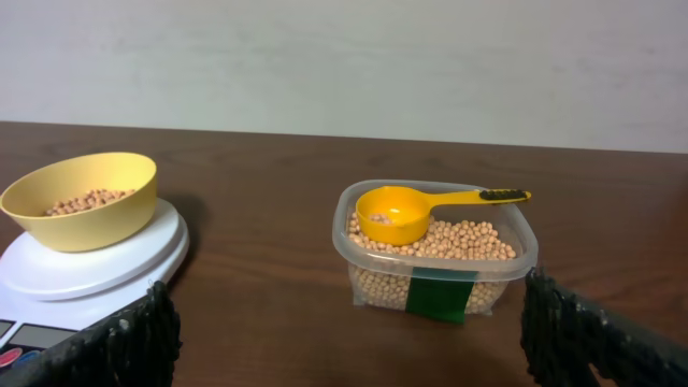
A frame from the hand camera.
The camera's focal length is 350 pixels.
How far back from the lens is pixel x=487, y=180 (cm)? Roughly 49.0 centimeters.
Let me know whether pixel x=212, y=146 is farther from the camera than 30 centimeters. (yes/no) Yes.
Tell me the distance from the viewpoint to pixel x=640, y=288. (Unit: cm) Roughly 31.7 centimeters.
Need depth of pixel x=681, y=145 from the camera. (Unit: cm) Roughly 56.8 centimeters.
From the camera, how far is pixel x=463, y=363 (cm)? Roughly 25.7 centimeters.
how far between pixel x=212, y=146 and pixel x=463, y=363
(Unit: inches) Roughly 19.1 inches.
